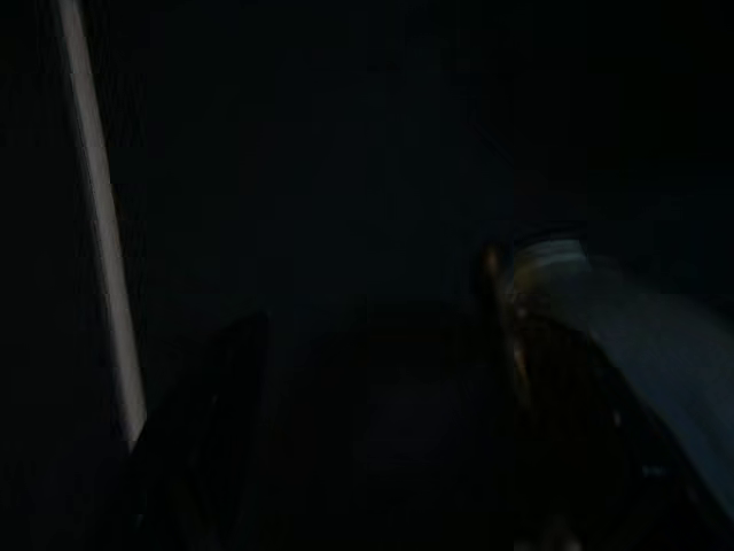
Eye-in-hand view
Are the camera and the point at (x=243, y=331) separated by more than 7 centimeters? Write 1 for yes and 0 for no.
Answer: 1
what's the real distance the point at (x=217, y=398) to the point at (x=243, y=331)
Use cm. Answer in a sentence.
Answer: The point at (x=243, y=331) lies at a distance from the point at (x=217, y=398) of about 1.7 centimeters.
What's the distance to the point at (x=217, y=398) from the camera position in cm? Answer in a sentence.
Answer: From the viewpoint of this photo, the point at (x=217, y=398) is 7.7 centimeters away.
